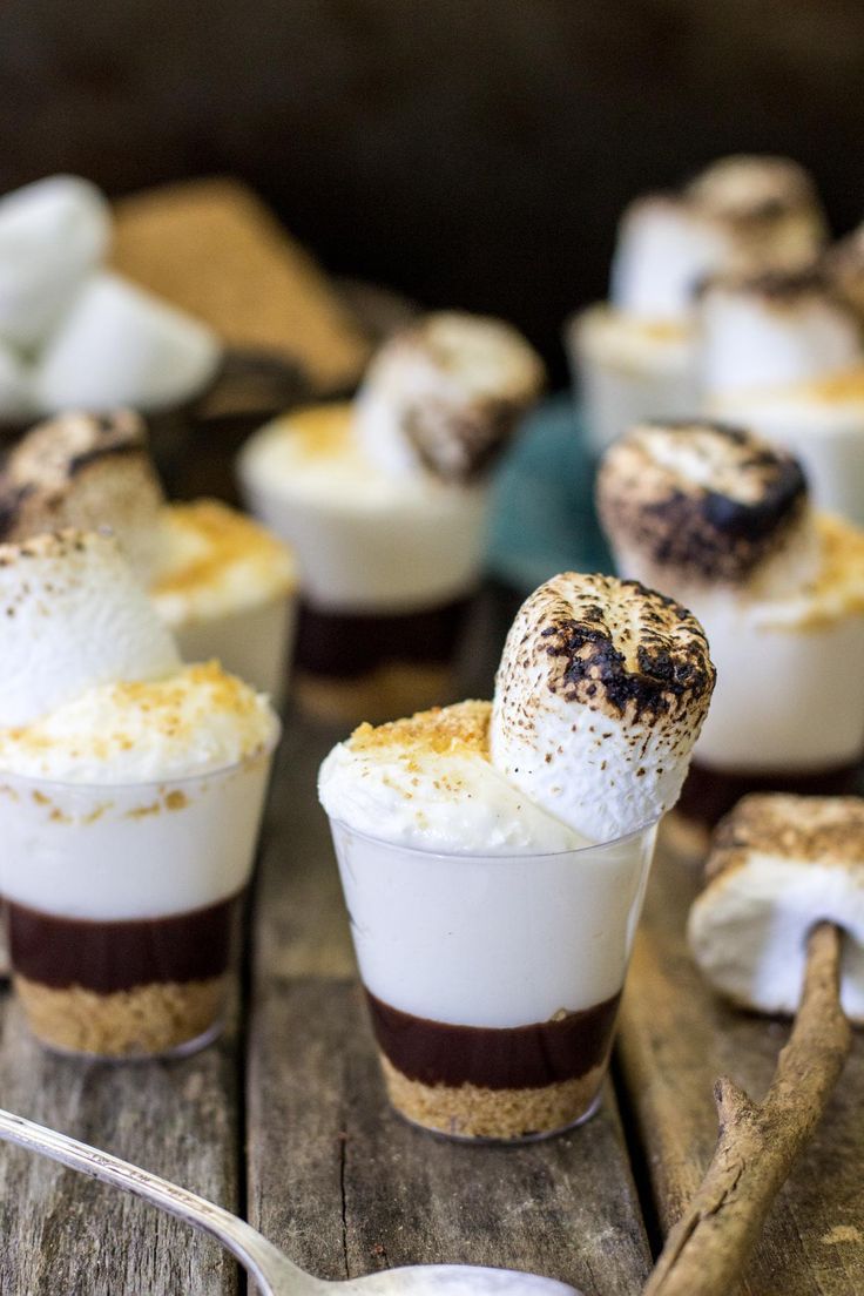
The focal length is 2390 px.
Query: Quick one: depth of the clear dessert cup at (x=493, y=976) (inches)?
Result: 14 inches.
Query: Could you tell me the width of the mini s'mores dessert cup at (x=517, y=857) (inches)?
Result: 2 inches.
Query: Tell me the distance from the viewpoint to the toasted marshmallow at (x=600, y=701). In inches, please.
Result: 13 inches.
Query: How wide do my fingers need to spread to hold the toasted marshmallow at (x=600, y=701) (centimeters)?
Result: 3 centimeters.
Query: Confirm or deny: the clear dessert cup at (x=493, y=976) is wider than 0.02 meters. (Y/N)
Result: Y.
